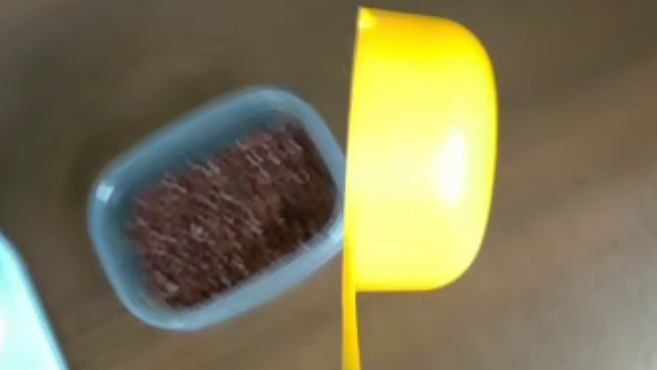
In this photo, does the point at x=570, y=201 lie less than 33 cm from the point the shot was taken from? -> No.
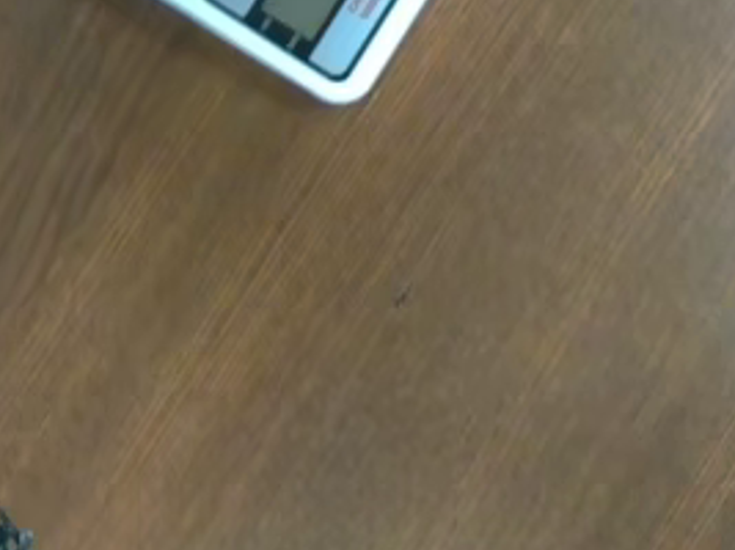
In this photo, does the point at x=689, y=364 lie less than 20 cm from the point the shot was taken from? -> No.
